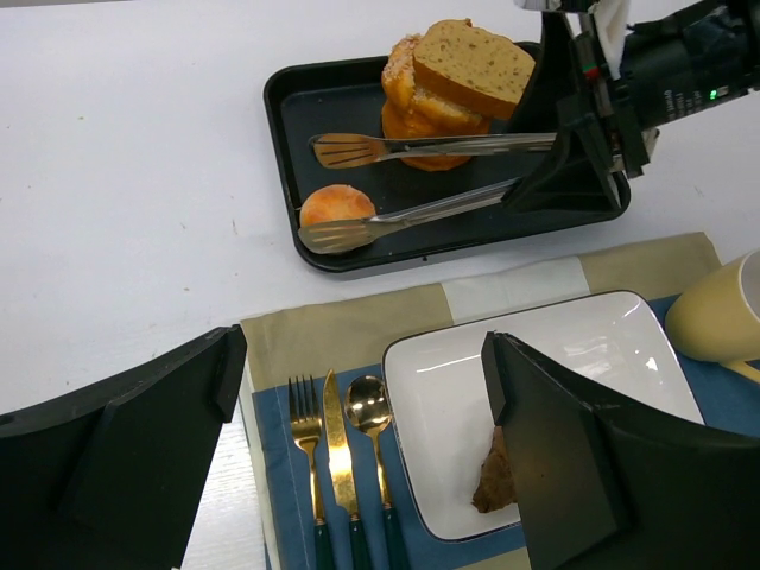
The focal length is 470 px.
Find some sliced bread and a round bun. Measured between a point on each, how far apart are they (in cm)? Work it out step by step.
Sliced bread: at (470, 65), depth ≈ 39.2 cm
Round bun: at (334, 202), depth ≈ 41.1 cm
Offset across the image ≈ 16.2 cm
Depth offset = 41.1 - 39.2 = 1.9 cm
Total distance = sqrt(offset across the image^2 + depth offset^2) = sqrt(16.2^2 + 1.9^2) = 16.3 cm
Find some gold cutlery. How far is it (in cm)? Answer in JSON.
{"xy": [302, 397], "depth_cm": 37.7}
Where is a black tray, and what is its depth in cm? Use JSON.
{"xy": [312, 100], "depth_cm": 49.9}
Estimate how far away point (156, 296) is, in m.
0.400
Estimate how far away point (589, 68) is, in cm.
24.8
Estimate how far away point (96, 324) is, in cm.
38.6
